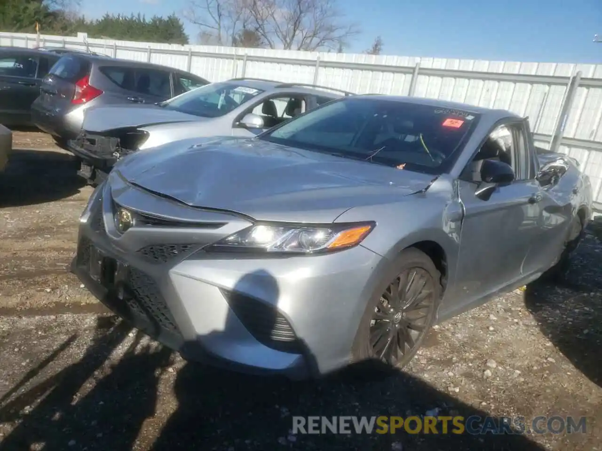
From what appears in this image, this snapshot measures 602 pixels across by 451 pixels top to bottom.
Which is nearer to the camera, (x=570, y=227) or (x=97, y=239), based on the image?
(x=97, y=239)

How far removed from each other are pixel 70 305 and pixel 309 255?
2032mm

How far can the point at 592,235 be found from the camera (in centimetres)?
768

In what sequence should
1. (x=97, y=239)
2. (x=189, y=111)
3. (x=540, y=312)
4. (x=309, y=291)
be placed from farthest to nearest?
(x=189, y=111) > (x=540, y=312) > (x=97, y=239) > (x=309, y=291)

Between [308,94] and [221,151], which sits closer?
[221,151]

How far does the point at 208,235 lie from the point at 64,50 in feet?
42.7

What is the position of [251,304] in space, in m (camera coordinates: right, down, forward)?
(-0.22, 0.35, 2.38)

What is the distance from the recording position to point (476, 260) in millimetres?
3463

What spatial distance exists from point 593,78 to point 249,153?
24.1 feet

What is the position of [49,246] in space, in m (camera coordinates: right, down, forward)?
(-2.15, 0.18, 4.61)

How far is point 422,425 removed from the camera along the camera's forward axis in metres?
2.87

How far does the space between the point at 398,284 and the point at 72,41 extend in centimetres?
2467

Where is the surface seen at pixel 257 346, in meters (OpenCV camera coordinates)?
(-0.20, 0.55, 2.43)

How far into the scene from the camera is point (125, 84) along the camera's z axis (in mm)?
8352

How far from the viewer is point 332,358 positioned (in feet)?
8.42

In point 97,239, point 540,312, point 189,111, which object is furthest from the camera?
point 189,111

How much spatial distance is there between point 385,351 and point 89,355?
167 centimetres

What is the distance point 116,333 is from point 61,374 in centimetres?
51

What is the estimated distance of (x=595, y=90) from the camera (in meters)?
8.48

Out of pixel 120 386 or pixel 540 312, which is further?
pixel 540 312

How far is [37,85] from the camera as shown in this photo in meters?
10.1

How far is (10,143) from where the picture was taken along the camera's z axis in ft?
17.3

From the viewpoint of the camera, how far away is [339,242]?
250 cm
